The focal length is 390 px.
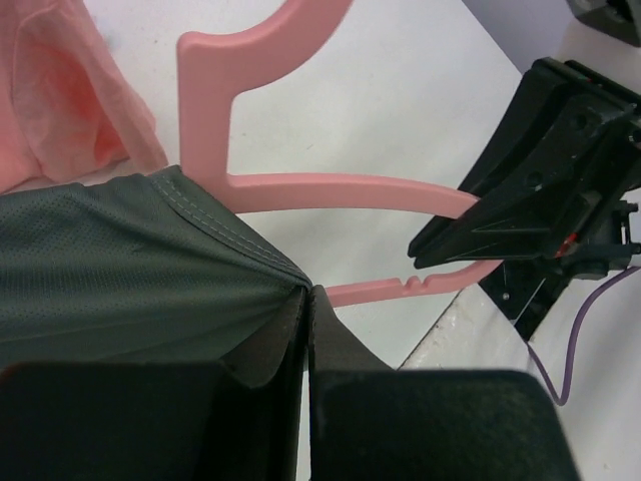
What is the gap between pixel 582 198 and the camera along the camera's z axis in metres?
0.208

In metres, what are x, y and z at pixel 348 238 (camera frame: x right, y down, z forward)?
(0.026, -0.006, 0.486)

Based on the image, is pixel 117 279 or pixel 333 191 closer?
pixel 117 279

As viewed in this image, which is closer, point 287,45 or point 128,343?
point 287,45

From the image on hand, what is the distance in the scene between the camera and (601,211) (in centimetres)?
21.2

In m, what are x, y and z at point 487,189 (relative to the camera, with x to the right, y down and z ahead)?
(0.093, -0.031, 0.226)

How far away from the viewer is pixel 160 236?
0.144 metres

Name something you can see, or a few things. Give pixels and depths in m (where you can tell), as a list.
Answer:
- hanger (341, 188)
- shirt (120, 271): 0.143 m

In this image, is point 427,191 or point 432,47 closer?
point 427,191

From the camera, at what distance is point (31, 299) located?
0.134 meters

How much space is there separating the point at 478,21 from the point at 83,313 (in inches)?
30.14

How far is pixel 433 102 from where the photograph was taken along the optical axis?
57.6 cm

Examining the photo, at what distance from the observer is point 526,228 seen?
0.229 m

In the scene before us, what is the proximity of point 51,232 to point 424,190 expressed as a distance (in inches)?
6.31

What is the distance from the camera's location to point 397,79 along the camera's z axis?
1.844 ft

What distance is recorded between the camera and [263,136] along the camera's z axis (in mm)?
477

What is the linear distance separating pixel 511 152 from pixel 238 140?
333 mm

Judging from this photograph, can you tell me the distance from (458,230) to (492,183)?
3.3 cm
